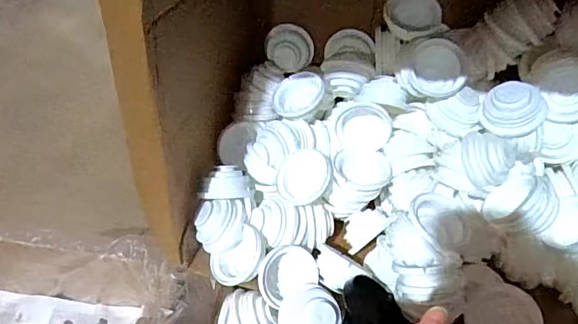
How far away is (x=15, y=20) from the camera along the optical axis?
1.977 m

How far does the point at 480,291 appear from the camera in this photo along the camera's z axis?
56.4 cm

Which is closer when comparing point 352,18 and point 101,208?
point 352,18

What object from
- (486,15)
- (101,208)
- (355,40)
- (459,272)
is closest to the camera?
(459,272)

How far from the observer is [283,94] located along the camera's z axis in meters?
0.708

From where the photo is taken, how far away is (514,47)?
61.8cm

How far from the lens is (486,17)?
0.616 metres

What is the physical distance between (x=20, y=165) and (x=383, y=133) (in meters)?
1.080

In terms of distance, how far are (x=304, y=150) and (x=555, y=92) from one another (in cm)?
35.1

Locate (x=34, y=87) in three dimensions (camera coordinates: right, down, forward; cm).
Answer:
(-88.8, -26.0, 159.5)

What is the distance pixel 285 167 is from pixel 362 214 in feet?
0.429

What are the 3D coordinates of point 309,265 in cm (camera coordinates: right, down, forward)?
(2.8, 13.9, 61.3)

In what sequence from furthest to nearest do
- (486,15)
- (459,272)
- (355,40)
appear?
(355,40) > (486,15) > (459,272)

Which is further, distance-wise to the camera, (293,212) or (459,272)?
(293,212)

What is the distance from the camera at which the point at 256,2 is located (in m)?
0.732

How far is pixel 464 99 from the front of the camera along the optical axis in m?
0.633

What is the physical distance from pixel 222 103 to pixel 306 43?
0.164m

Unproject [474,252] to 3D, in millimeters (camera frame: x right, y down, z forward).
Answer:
(236, 115, 582)

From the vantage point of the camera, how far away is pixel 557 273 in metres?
0.587

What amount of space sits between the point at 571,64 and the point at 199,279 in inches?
22.71

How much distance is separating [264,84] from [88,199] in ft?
2.271

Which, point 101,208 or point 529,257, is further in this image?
point 101,208

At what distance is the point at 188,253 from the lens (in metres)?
0.632
